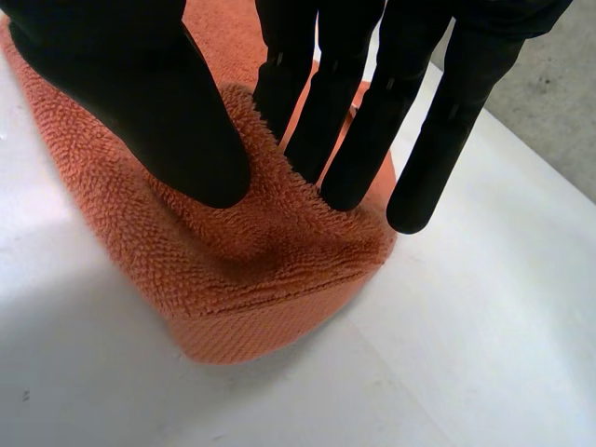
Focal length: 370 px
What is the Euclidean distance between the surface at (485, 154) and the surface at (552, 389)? 0.281 m
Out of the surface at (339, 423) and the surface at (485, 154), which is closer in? the surface at (339, 423)
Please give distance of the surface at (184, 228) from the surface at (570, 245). 0.359 m
